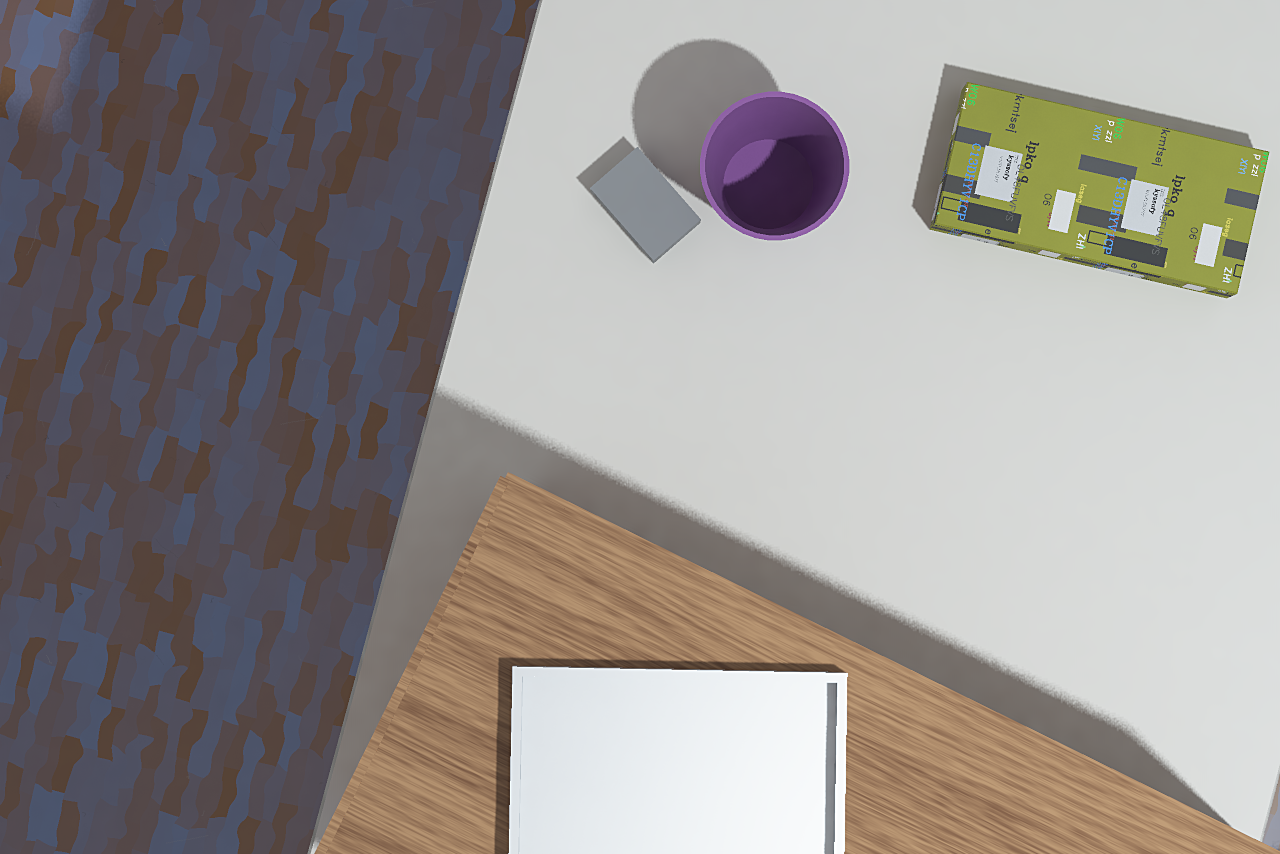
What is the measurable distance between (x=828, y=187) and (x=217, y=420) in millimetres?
1004

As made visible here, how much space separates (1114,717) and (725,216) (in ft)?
1.278

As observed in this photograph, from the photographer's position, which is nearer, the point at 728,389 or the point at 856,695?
the point at 856,695

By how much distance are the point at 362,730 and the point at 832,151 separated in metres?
0.447

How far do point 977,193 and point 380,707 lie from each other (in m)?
0.472

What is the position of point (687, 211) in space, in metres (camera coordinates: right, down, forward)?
(0.028, -0.129, 2.018)

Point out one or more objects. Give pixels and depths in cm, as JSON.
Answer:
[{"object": "box", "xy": [1099, 190], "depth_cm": 200.2}]

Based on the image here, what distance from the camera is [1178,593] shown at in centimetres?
203.2

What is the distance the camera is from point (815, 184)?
2.029 metres

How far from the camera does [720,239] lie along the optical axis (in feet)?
6.691

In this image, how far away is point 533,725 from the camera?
5.638 feet

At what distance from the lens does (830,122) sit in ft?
6.364

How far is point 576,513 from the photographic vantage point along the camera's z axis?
5.661 ft

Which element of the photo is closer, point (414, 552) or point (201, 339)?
point (414, 552)

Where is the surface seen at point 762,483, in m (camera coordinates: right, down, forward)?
(0.074, 0.034, 2.034)

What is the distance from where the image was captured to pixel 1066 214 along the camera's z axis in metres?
2.002

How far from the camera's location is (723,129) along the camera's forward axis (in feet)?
6.430
